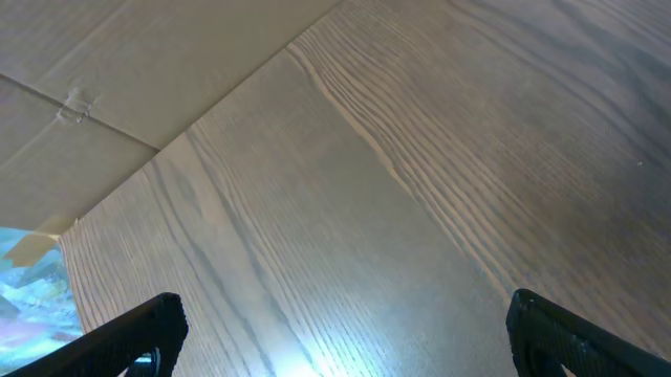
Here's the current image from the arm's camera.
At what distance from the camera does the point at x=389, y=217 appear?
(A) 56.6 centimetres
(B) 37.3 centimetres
B
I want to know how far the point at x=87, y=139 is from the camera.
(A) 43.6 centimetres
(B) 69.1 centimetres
A
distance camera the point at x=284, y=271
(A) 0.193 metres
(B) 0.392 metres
B
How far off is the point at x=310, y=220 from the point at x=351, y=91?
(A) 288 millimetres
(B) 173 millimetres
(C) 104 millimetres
B
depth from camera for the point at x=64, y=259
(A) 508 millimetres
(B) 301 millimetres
A
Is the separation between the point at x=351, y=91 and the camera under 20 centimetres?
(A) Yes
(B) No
B
